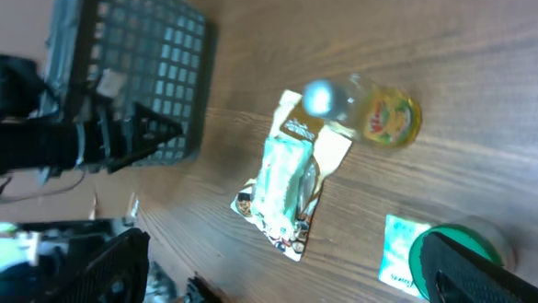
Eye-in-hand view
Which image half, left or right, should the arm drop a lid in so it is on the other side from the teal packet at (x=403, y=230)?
Left
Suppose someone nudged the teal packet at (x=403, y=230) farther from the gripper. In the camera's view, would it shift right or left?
Right
